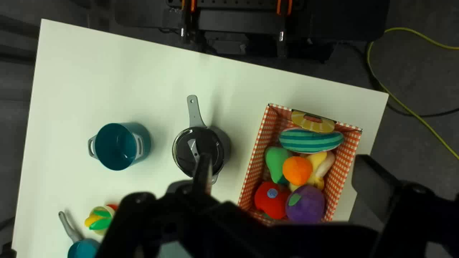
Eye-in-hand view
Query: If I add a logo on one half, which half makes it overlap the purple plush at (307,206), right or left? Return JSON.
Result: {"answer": "right"}
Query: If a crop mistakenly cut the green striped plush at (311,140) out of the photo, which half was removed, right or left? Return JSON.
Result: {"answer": "right"}
